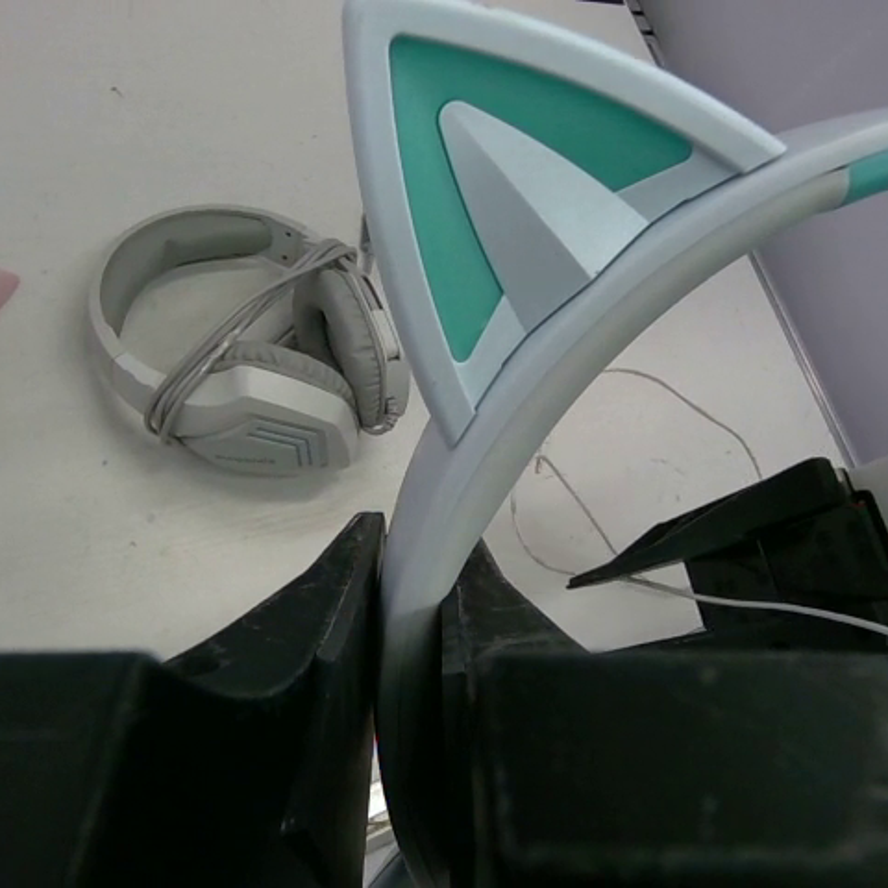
Pulling the grey-white headphones to centre it in the picture: is the trailing edge its left or right side? Format: JSON
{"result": "left"}
If a spotlight crossed the photo starting at the left edge, would it light the grey-white headphones before or after lighting the centre? Format: JSON
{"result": "before"}
